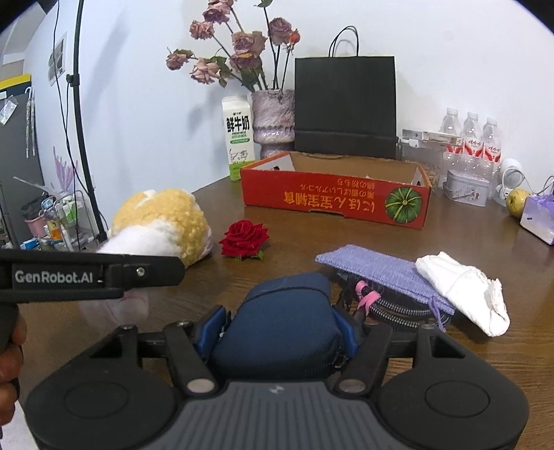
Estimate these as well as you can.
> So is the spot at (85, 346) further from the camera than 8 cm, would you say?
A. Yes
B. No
A
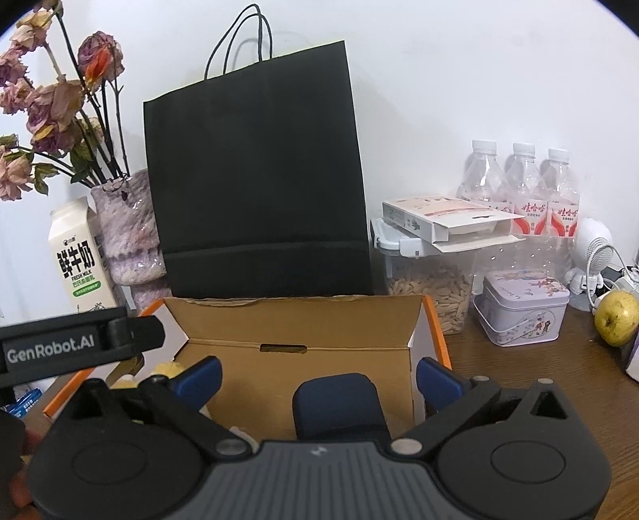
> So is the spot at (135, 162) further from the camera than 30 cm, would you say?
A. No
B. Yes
B
